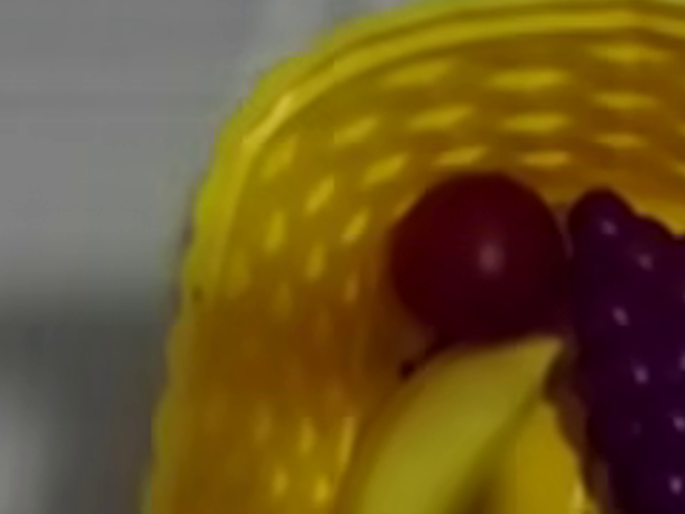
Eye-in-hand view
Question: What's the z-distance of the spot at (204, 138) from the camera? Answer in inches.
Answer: 15 inches

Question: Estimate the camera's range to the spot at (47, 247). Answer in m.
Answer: 0.39 metres

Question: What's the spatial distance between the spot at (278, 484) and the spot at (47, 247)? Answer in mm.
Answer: 149 millimetres

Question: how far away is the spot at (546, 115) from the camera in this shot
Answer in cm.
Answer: 29 centimetres

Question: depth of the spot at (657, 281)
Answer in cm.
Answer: 29 centimetres

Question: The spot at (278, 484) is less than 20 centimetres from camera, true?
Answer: no

